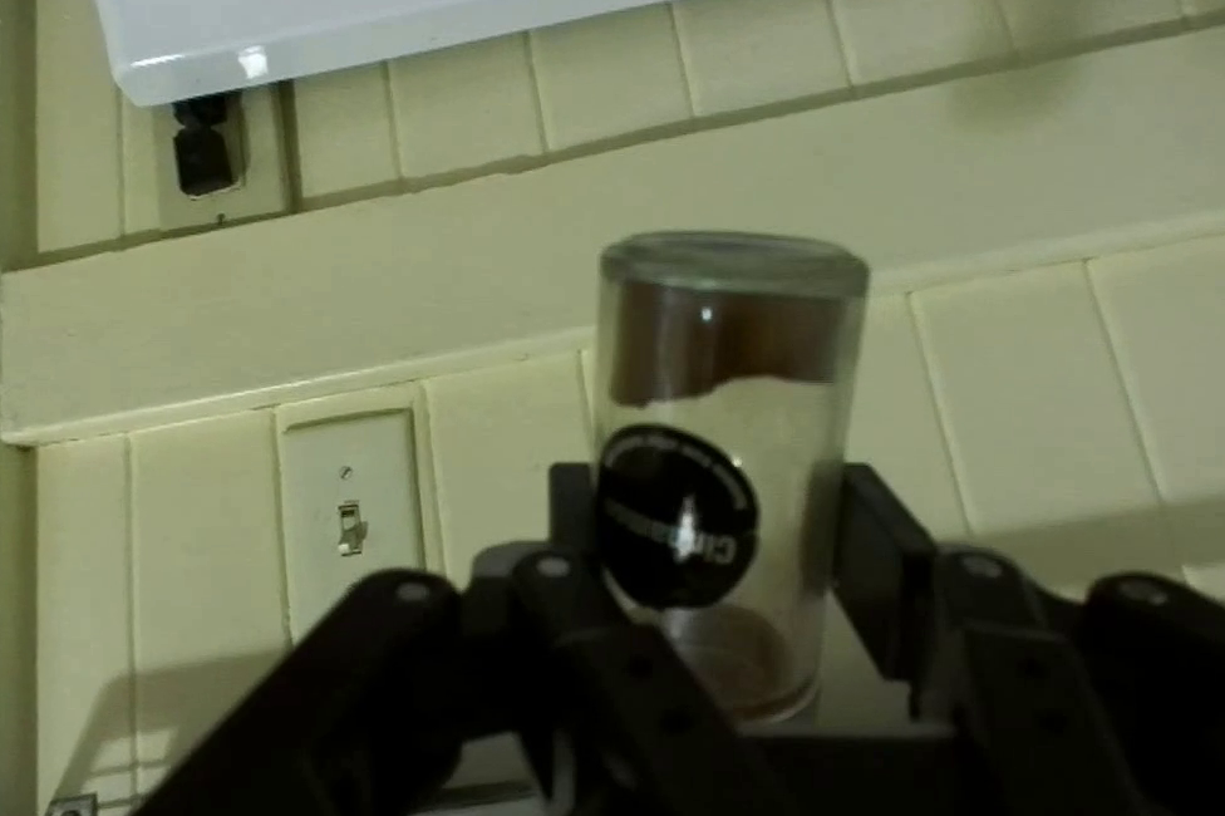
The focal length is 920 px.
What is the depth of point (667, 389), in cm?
13.9
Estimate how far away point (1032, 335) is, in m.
0.438
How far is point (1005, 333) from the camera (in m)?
0.440
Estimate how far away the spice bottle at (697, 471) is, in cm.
14.4
